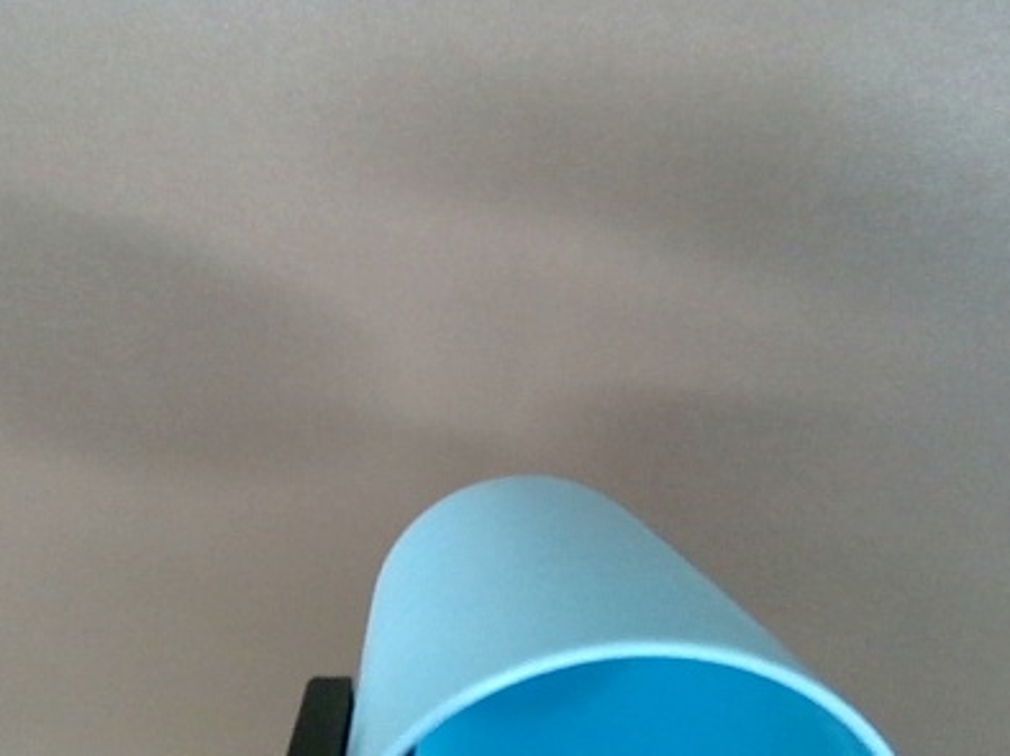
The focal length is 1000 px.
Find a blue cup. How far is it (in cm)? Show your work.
Position in the image: (552, 662)
Endpoints: (351, 739), (871, 727)
Size in the image = √((871 − 351)² + (739 − 727)²) = 520 px
Actual size ≈ 6.6 cm
Distance = focal length × actual size ÷ size in the image = 1000 × 6.6 ÷ 520 = 12.7 cm
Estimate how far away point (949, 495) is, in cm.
30.5
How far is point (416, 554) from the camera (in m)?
0.186
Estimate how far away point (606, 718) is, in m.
0.201
